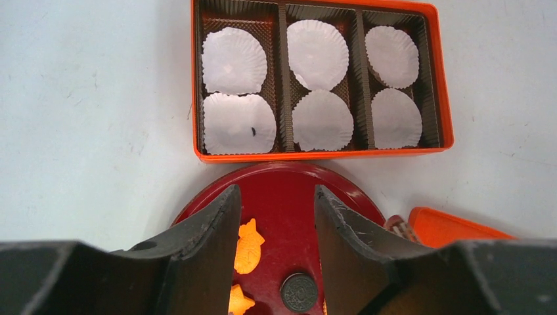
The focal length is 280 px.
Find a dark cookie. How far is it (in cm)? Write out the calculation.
Location: (298, 291)
Edges: (281, 295), (316, 290)
Apparent size = sqrt((316 - 281)^2 + (295 - 290)^2) = 35 px
True size ≈ 4.3 cm
Distance from the camera = focal length * true size / apparent size = 280 * 4.3 / 35 = 34.4 cm
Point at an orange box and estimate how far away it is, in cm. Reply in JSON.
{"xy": [443, 98], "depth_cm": 36.7}
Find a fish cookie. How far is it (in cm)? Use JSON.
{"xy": [248, 246], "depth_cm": 33.9}
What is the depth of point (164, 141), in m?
0.344
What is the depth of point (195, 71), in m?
0.315
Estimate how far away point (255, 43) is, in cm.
36.7
